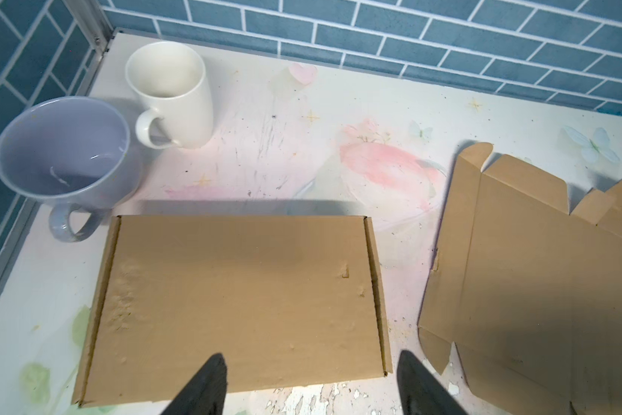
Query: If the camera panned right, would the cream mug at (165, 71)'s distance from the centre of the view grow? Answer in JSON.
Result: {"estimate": "yes"}
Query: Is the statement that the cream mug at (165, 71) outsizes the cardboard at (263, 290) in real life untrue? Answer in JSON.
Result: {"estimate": "yes"}
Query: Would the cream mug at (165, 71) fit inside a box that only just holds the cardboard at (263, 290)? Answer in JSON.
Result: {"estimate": "yes"}
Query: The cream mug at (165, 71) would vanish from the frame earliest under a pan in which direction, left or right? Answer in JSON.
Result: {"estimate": "right"}
